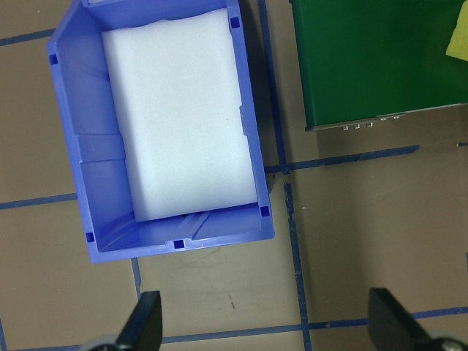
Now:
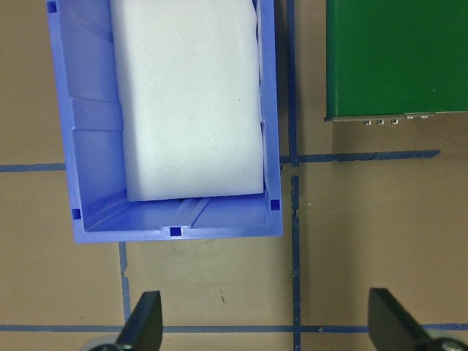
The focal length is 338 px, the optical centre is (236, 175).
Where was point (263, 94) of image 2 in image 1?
[243, 114]
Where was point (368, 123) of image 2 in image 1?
[346, 128]
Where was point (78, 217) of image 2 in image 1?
[92, 240]
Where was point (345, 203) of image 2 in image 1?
[336, 204]
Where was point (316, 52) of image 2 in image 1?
[294, 68]
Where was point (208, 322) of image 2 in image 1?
[222, 328]
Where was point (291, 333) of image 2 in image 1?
[300, 332]
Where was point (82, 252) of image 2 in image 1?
[100, 273]
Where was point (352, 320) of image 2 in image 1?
[357, 313]
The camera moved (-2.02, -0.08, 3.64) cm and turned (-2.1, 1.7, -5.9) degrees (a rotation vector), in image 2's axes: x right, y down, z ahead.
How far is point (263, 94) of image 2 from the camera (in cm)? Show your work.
In image 1: (243, 114)
Lens distortion: small
With the camera's turn undone = (243, 114) rotated by (2.1, -1.7, 5.9) degrees = (240, 102)
Shift in x = 240 - 263 = -23 px
Pixels from centre = 240 - 236 = 4 px
Depth = (focal length * move right - pixels from centre * move ahead) / shift = (338 * (-2.02) - 4 * 3.64) / (-23) = (-682.76 - 14.56) / (-23) = -697.32 / (-23) = 30.3 cm
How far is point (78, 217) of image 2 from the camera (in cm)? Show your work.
In image 1: (92, 240)
Lens distortion: small
With the camera's turn undone = (92, 240) rotated by (2.1, -1.7, 5.9) degrees = (75, 212)
Shift in y = 212 - 217 = -5 px, too small to triangulate
Depth by eye ≈ 32.5 cm
